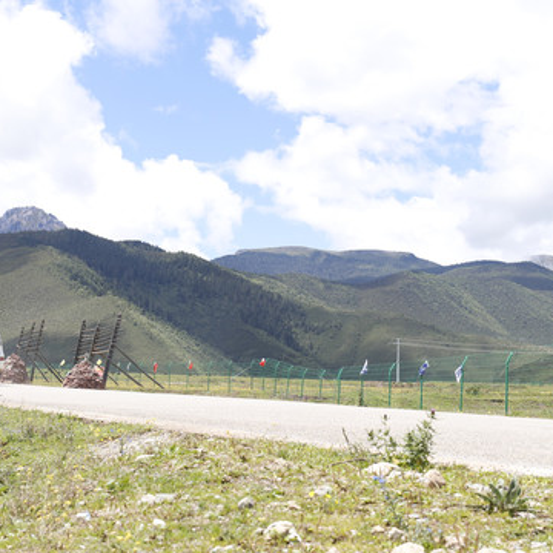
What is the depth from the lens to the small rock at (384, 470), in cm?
656.6
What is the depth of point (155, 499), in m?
5.980
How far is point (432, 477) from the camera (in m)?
6.094
